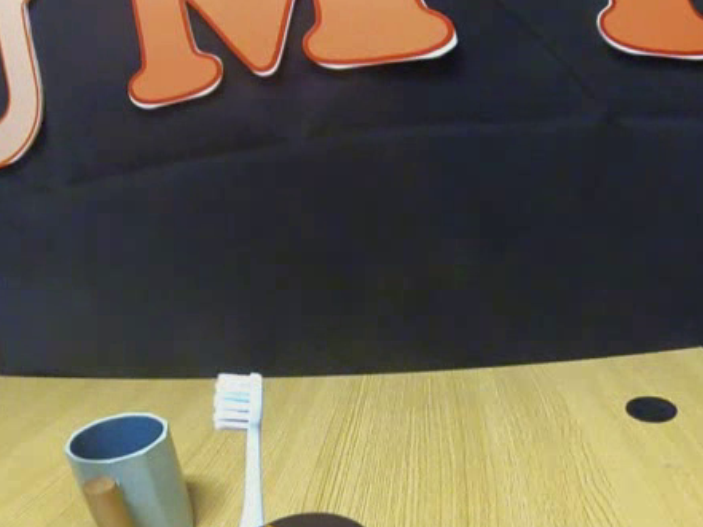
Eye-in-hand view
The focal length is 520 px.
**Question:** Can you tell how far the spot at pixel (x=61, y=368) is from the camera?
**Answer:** 62.5 centimetres

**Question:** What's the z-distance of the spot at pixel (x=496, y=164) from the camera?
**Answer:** 45.7 centimetres

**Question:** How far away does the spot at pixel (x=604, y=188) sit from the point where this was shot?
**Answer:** 44.5 centimetres

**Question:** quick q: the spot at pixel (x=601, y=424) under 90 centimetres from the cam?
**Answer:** Yes

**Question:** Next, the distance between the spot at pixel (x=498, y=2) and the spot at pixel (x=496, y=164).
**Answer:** 17.5 centimetres

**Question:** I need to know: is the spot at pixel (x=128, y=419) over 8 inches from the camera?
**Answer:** Yes

